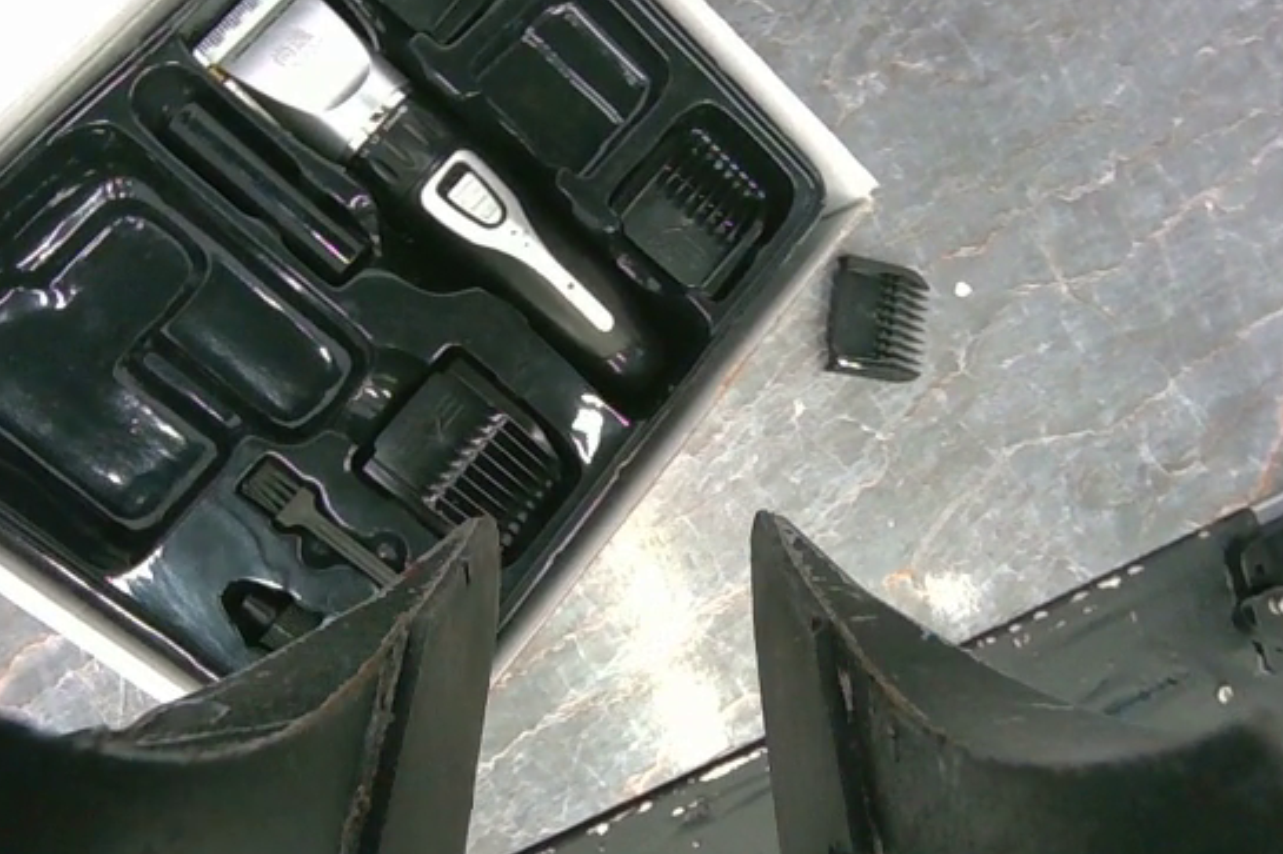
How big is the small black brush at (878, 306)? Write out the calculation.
Real size ≈ 4.9 cm
Edges: (871, 377), (883, 262)
Size in pixels = sqrt((883 - 871)^2 + (377 - 262)^2) = 116 px
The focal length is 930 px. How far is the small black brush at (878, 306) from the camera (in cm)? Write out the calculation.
Distance = focal length * real size / size in pixels = 930 * 4.9 / 116 = 39.3 cm
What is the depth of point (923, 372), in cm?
40.6
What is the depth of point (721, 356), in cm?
31.4
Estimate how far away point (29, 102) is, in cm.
25.0
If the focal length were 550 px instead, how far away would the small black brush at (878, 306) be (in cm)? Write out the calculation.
Distance = focal length * real size / size in pixels = 550 * 4.9 / 116 = 23.2 cm
